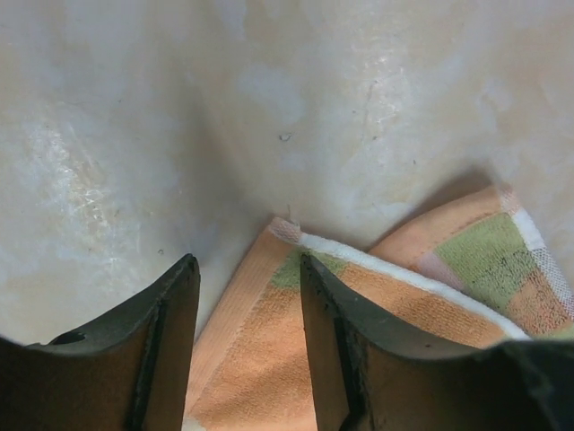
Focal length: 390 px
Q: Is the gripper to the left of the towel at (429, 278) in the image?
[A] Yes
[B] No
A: A
